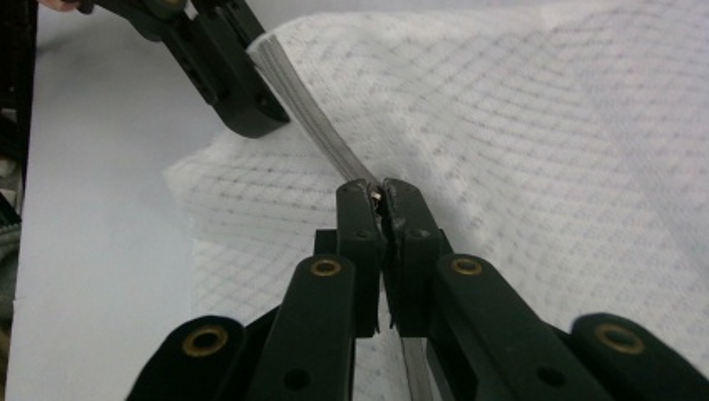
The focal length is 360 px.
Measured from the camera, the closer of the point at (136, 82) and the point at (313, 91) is the point at (313, 91).
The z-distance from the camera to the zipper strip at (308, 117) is 4.1in.
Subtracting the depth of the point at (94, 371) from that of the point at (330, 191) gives -0.9in.
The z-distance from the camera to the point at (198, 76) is 4.8in.
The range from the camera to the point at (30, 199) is 7.3in.
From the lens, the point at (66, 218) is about 6.9in away.
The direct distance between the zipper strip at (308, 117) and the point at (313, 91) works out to 0.3in.
